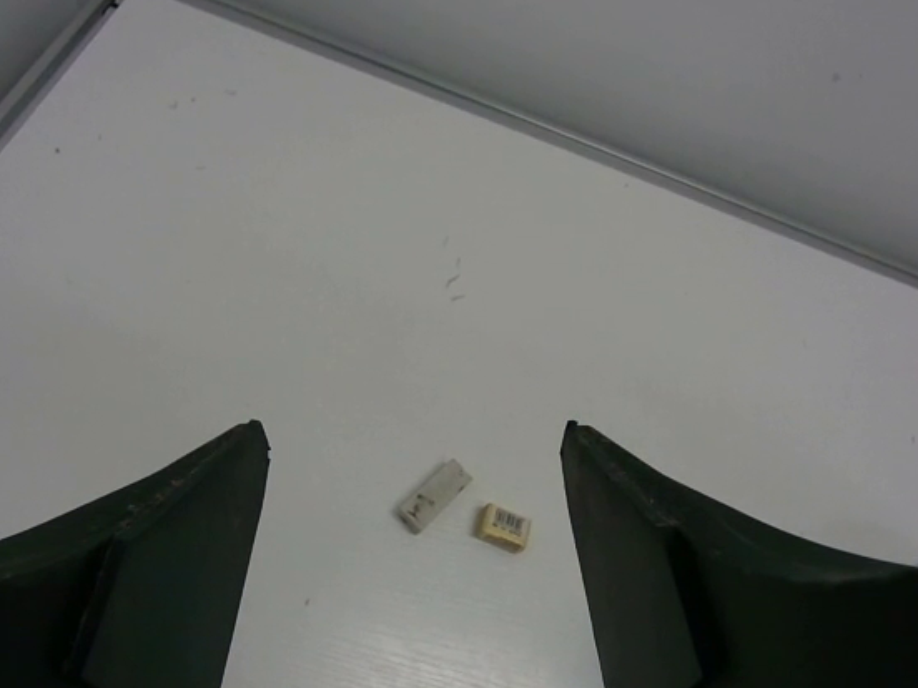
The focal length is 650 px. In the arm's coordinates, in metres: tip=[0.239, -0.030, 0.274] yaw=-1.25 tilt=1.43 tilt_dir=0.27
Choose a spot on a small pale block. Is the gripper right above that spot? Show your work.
Small pale block: at (441, 489)
Spot straight below the gripper: (279, 632)
Gap right in the image ≈ 0.094 m
Gap up in the image ≈ 0.092 m
Image right, in the arm's axes = (cos(yaw), sin(yaw)) = (cos(-1.25), sin(-1.25)) = (0.315, -0.949)
Image up, in the arm's axes = (-sin(yaw), cos(yaw)) = (0.949, 0.315)
Move = gap right · image right + gap up · image up = 0.094 · (0.315, -0.949) + 0.092 · (0.949, 0.315) = (0.117, -0.060) m
Goal = tip + move = (0.239, -0.030) + (0.117, -0.060) = (0.356, -0.090) m
Distance to move = √(0.117² + (-0.060)²) = 0.131 m
Lined up (within 0.02 m)? 0.131 ≥ 0.02, so no
